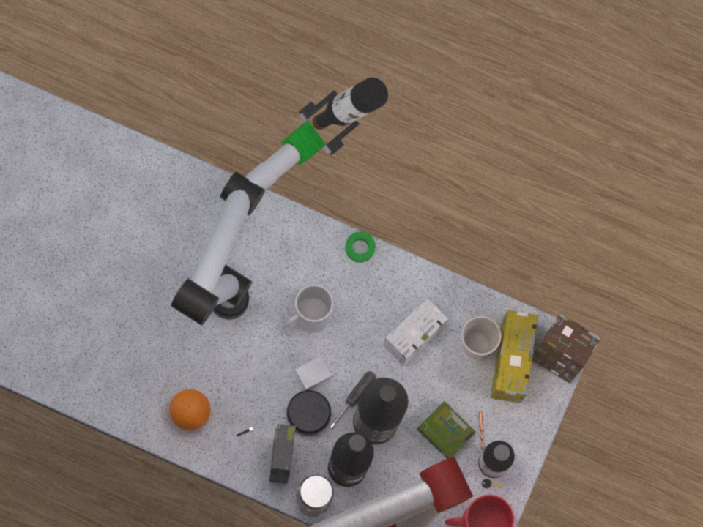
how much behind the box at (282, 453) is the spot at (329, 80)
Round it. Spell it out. One hundred eleven centimetres
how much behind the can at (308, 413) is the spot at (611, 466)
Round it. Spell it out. Seventy-seven centimetres
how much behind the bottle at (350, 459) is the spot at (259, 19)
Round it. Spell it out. One hundred eighteen centimetres
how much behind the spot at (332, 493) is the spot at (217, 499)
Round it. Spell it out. Eighty-two centimetres
